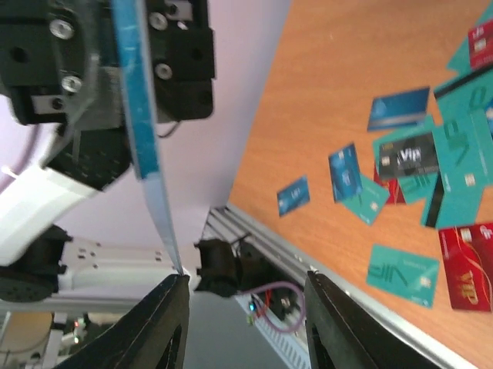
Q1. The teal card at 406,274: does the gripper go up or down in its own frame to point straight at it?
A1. For pointing at the teal card at 406,274, the required vertical shift in the gripper's own frame is down.

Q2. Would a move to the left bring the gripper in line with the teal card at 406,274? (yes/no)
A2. No.

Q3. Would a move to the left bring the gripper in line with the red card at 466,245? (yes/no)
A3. No.

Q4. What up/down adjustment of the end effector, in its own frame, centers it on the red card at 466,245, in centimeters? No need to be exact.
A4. For the arm to point straight at the red card at 466,245, its up/down shift in the end effector's frame is 12 cm down.

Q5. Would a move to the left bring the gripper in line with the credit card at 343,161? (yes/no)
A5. No.

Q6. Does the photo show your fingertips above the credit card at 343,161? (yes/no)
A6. No.

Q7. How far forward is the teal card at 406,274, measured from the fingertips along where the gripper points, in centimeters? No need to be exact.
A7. Around 20 cm forward.

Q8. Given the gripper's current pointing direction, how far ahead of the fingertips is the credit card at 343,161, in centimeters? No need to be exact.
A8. Something like 38 cm.

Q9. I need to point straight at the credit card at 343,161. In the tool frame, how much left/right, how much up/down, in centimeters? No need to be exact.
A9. Move the gripper 15 cm right and 11 cm down.

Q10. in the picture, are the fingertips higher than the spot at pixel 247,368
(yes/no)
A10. Yes.

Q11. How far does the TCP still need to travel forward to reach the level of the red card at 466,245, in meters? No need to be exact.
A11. The red card at 466,245 is 0.18 m ahead.

